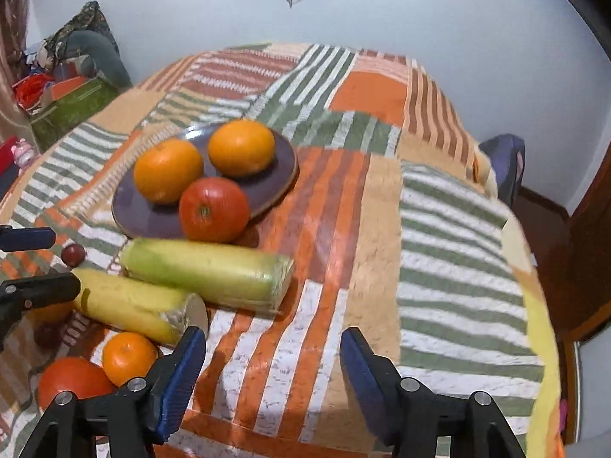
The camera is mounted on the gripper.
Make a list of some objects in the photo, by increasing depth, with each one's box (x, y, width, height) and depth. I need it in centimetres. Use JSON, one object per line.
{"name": "red tomato", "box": [37, 357, 78, 53], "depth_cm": 10.3}
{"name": "large orange fruit", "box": [102, 332, 56, 54], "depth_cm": 12.1}
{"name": "red tomato", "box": [179, 177, 71, 66], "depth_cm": 15.4}
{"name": "dark red grape", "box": [61, 243, 25, 25], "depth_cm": 19.0}
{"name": "large orange fruit", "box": [133, 138, 70, 66], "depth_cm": 20.0}
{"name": "large orange fruit", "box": [208, 120, 67, 58], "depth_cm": 21.4}
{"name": "purple plate", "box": [112, 124, 186, 115], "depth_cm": 22.2}

